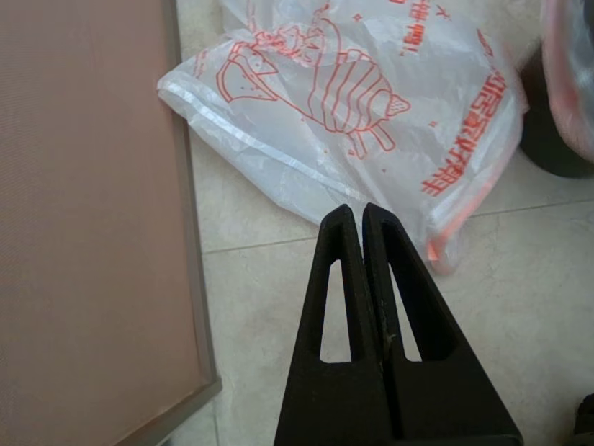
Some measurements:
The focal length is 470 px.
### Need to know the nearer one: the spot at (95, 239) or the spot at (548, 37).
The spot at (95, 239)

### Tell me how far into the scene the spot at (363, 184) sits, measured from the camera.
0.628 m

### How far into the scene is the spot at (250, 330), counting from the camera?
0.658 m

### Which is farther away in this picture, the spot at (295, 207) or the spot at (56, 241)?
The spot at (295, 207)

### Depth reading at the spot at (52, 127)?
0.373 m

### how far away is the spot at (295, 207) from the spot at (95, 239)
0.293 m

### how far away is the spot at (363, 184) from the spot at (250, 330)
0.255 m

